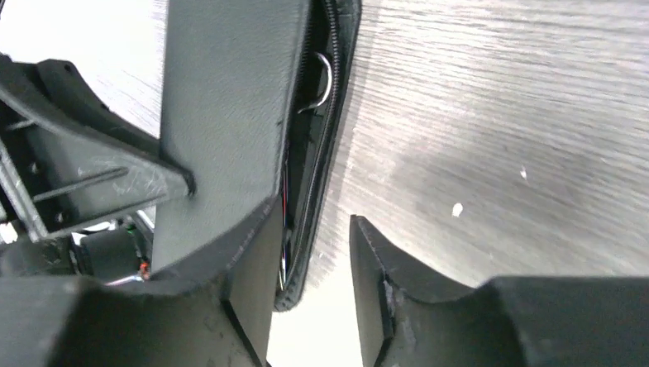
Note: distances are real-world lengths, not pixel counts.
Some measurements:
[request] Find the distance between point (143, 205) and point (360, 97). No need to be exact.
[reply] 14 cm.
[request] checking depth order, point (143, 205) or point (536, 144) nearer the camera?
[reply] Point (536, 144).
[request] What's the z-distance of point (639, 178) from the camera? No need to be exact.
[reply] 10 cm.
[request] I'd like the distance from the camera to point (428, 240). No need to be exact.
[reply] 16 cm.
